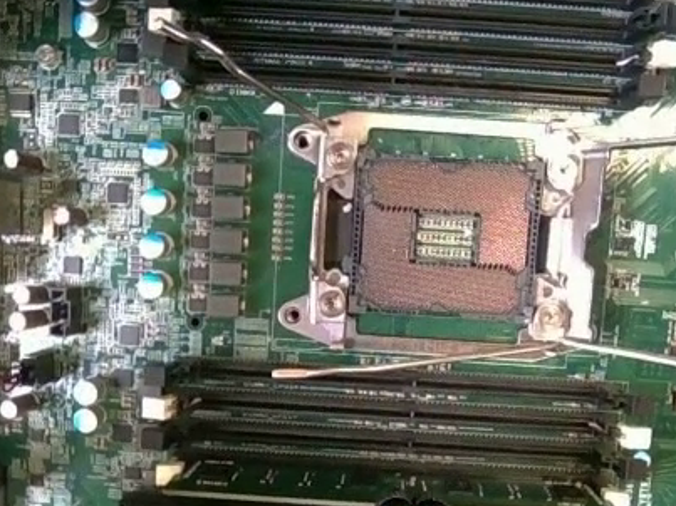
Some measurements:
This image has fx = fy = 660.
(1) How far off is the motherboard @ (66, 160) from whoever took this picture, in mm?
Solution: roughly 220 mm
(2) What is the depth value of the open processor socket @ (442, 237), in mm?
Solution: roughly 212 mm
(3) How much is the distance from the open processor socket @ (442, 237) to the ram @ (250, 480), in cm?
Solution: roughly 9.6 cm
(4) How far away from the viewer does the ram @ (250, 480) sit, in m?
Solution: roughly 0.197 m
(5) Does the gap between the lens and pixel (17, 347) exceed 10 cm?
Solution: yep
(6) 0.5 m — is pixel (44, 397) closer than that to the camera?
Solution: yep
